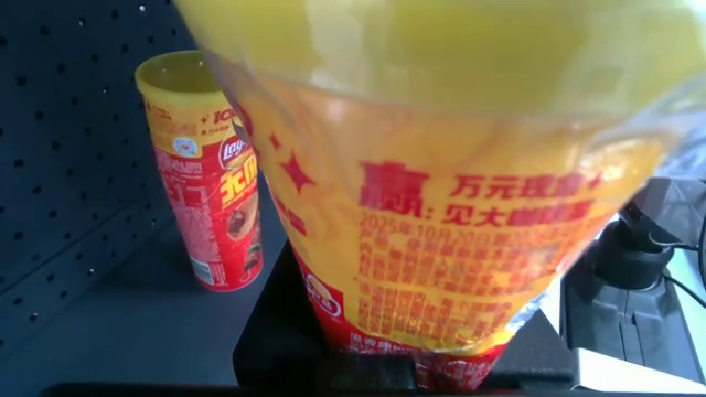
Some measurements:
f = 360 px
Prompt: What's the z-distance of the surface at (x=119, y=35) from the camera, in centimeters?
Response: 24.2

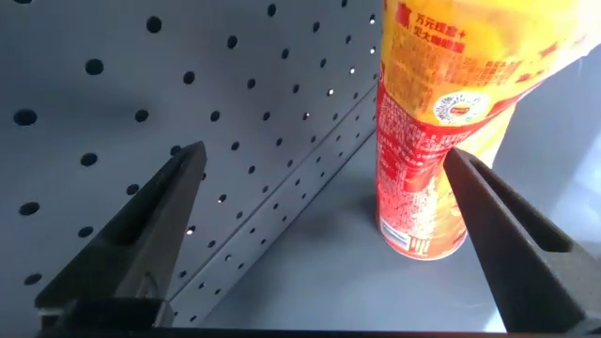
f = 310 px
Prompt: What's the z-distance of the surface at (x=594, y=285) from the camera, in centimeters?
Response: 6.8

